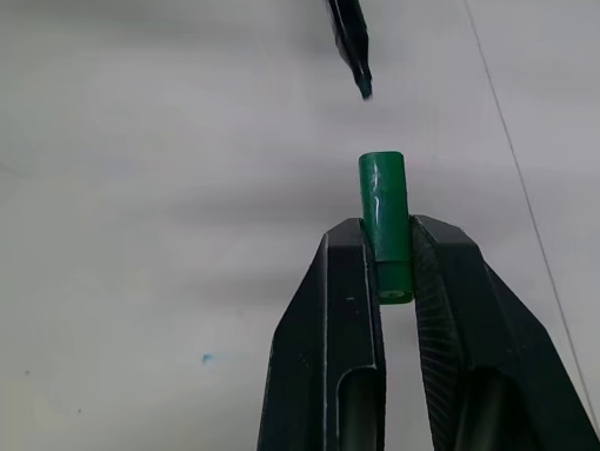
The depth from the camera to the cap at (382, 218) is 3.7 inches.
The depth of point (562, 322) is 10.5 inches.
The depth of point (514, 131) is 12.5 inches.
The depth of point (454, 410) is 2.5 inches.
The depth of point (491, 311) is 2.6 inches.
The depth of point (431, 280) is 3.0 inches.
